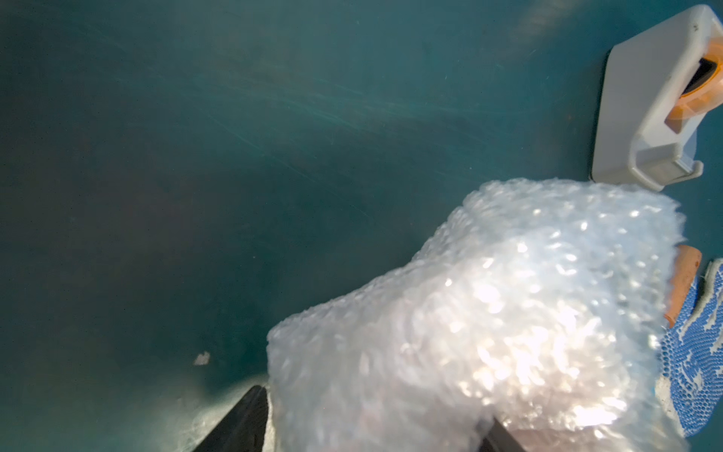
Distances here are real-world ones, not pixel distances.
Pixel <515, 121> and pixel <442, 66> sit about 64 mm from each other.
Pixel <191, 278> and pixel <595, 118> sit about 293 mm from each other.
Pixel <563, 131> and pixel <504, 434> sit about 203 mm from each other.
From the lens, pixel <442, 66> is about 151 mm away.
